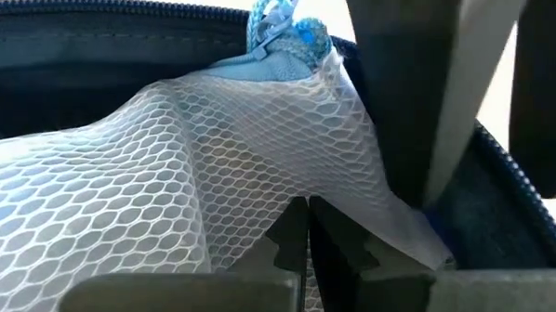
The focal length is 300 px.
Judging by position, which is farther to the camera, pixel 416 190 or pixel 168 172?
pixel 168 172

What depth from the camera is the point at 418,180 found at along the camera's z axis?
6.3 centimetres

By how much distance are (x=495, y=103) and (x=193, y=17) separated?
18.1 centimetres

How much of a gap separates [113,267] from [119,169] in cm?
2.6

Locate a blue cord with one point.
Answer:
[281,19]

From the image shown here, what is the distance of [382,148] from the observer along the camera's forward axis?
71mm

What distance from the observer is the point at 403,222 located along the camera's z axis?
101 mm

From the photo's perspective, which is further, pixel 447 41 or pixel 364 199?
pixel 364 199

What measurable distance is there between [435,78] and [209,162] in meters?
0.075

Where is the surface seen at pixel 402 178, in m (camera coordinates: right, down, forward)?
(0.028, 0.005, 0.069)

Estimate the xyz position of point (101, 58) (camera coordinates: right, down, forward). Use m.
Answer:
(-0.065, -0.036, 0.111)

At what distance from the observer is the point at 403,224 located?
0.101 m

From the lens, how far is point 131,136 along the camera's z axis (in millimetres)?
92

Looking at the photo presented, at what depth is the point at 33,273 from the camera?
0.221ft

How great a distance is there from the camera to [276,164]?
108mm

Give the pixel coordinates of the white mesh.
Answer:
(170, 177)

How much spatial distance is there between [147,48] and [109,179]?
5.4 centimetres

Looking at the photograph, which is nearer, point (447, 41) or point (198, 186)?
point (447, 41)

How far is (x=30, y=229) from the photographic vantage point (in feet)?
0.231
